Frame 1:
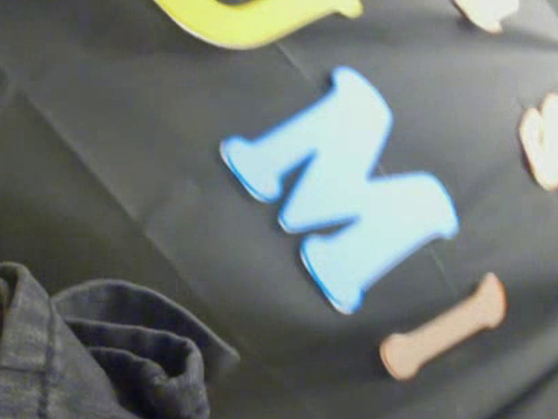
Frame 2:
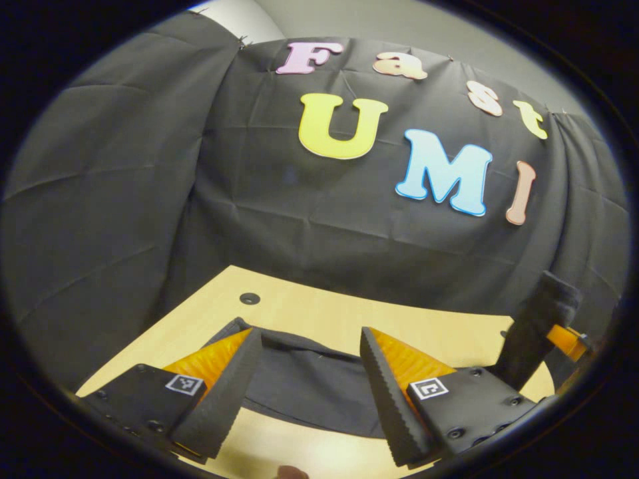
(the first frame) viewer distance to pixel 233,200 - 74.8 centimeters
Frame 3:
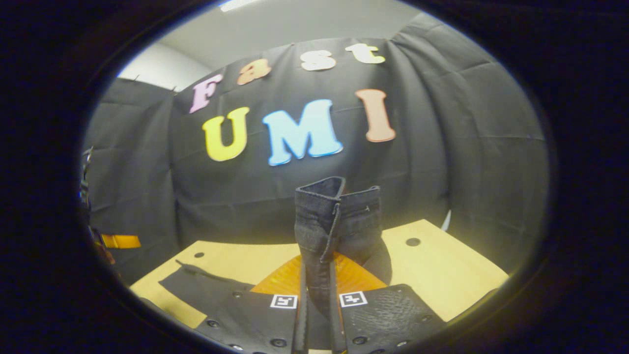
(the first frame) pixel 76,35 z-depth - 65.8 centimeters
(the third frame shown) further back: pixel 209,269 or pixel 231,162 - pixel 231,162
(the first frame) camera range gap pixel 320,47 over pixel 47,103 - 10.1 centimeters
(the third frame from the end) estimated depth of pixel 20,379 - 7.8 centimeters
